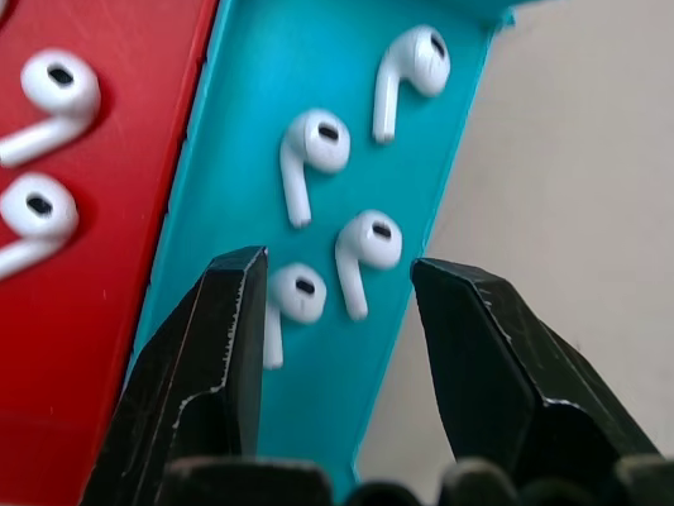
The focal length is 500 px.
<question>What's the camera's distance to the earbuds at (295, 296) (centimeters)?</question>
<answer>13.4 cm</answer>
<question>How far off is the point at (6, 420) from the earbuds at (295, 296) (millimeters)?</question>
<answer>82 mm</answer>
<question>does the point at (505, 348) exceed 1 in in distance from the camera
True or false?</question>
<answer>true</answer>
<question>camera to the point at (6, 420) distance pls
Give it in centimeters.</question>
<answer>12.6 cm</answer>
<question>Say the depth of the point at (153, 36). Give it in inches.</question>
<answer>4.7 in</answer>
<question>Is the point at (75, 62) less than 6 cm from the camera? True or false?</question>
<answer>false</answer>
